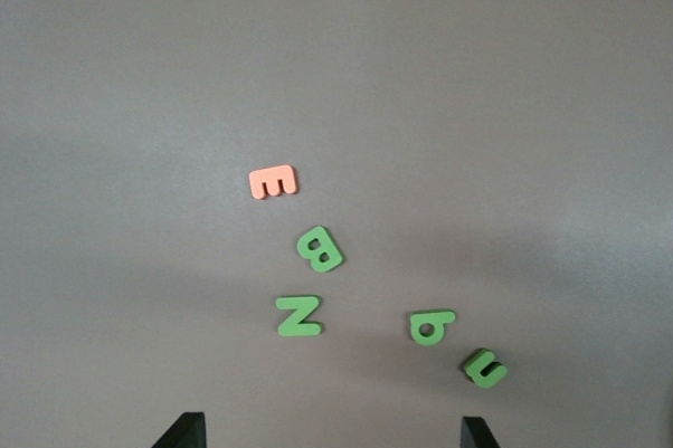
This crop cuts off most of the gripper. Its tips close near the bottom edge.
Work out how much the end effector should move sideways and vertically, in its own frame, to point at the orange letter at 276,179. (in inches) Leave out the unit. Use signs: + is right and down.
[-2.0, -4.6]

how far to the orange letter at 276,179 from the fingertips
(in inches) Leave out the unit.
7.9

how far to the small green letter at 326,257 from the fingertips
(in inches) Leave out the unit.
6.8

